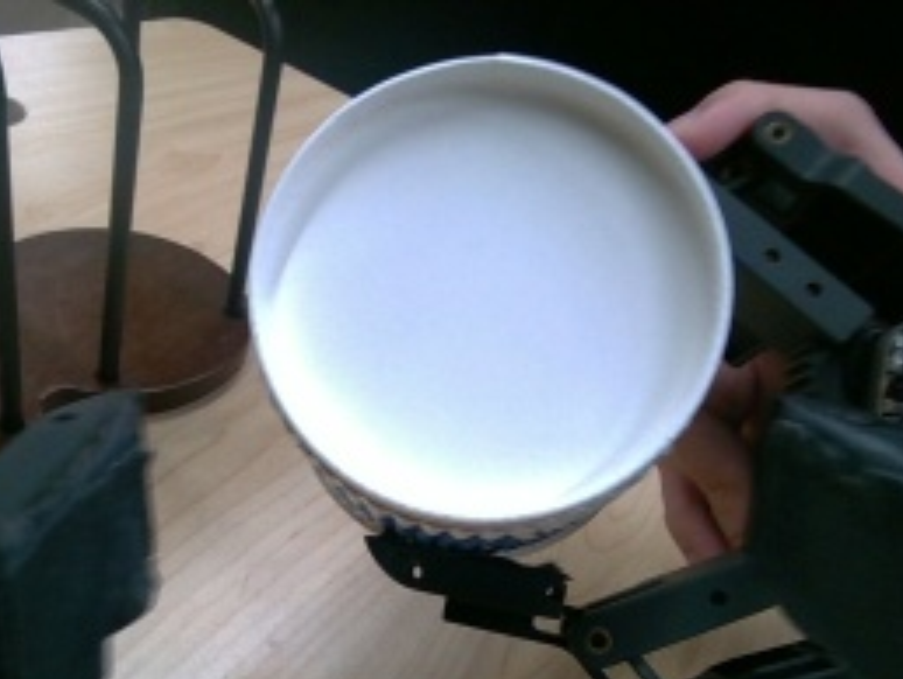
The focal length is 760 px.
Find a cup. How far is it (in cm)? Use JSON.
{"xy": [491, 257], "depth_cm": 9.7}
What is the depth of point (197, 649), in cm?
21.1
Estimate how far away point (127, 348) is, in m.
0.277
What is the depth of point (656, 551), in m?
0.284
